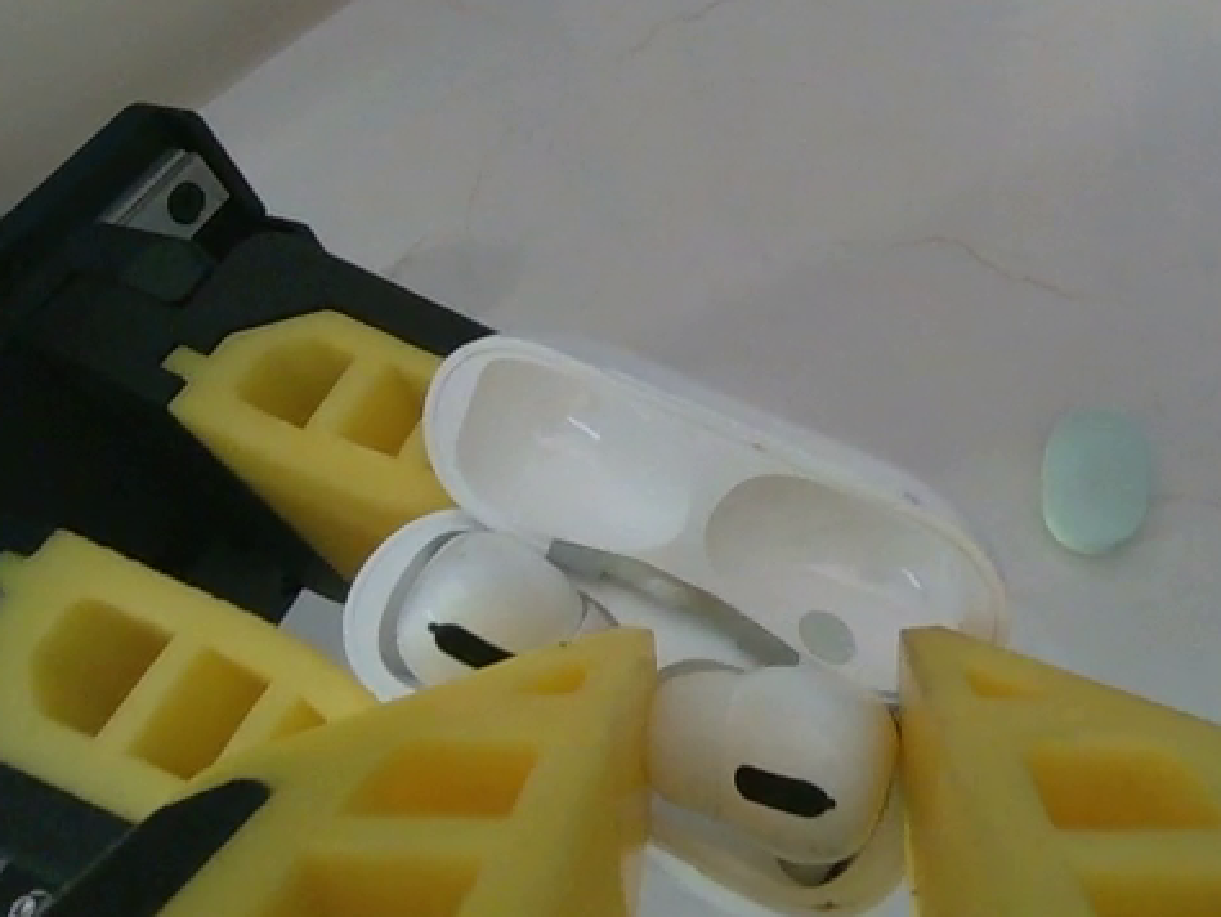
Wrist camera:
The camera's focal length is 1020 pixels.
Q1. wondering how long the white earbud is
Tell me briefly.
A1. At its longest, the white earbud measures roughly 2.1 centimetres.

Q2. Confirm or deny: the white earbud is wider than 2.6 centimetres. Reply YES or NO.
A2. NO

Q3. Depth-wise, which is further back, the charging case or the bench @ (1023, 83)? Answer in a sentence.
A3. Of the pair the charging case and the bench, the one farther out is the bench.

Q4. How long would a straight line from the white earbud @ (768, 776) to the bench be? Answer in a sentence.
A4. The distance from the white earbud to the bench is 51.7 centimetres.

